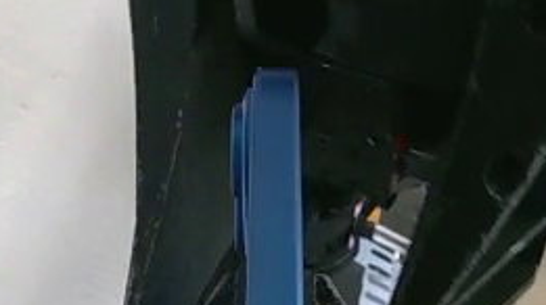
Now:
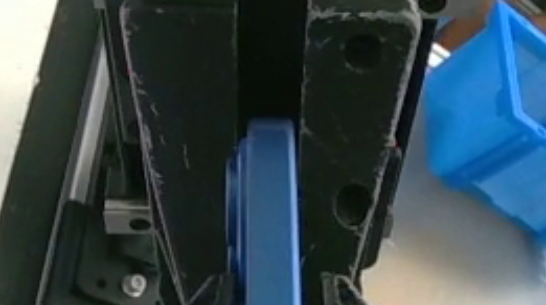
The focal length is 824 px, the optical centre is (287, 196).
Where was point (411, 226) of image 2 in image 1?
out of view
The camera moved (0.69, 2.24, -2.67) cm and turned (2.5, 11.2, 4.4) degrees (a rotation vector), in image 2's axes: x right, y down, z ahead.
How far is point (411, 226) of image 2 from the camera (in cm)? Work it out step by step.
Same point in image 1: out of view, so can't triangulate
Estimated depth ~ 72.2 cm
